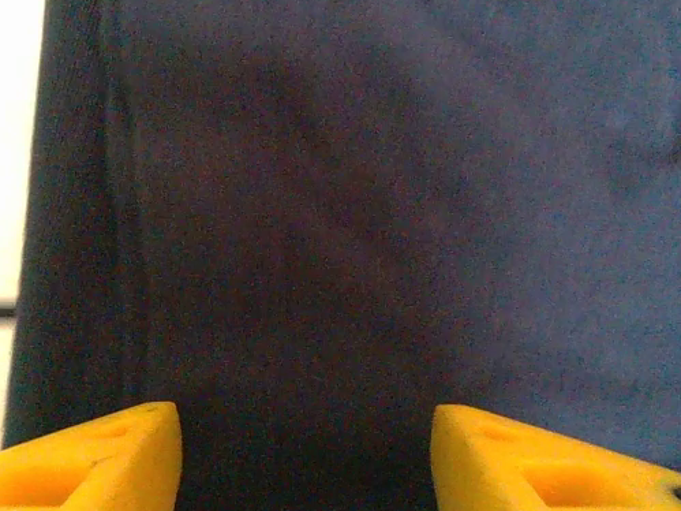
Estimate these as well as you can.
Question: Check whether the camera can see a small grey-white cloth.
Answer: No

Question: Is the navy cloth near <410, 176> at a distance of less than 100 mm from the tips of the gripper fingers? Write "None" for anything that's not in the picture.
Answer: Yes

